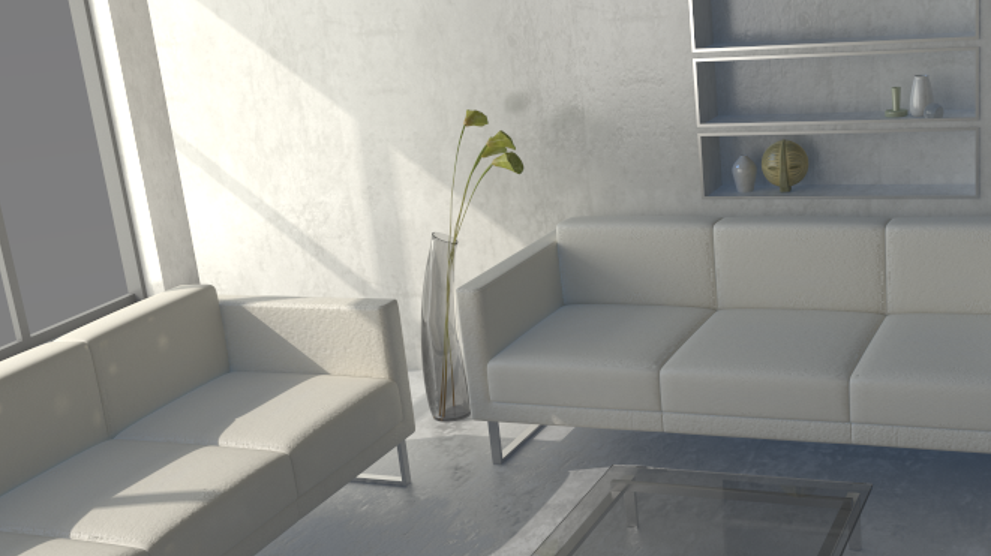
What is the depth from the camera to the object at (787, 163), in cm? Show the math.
Edge pixels: (801, 146), (767, 180)
Physical span parallel to the image plane ~ 16.6 cm
Span in the image = sqrt((801 - 767)**2 + (180 - 146)**2) = 48 px
Focal length ~ 1330 px
Depth = focal length * physical span / span in the image = 1330 * 16.6 / 48 = 460.0 cm
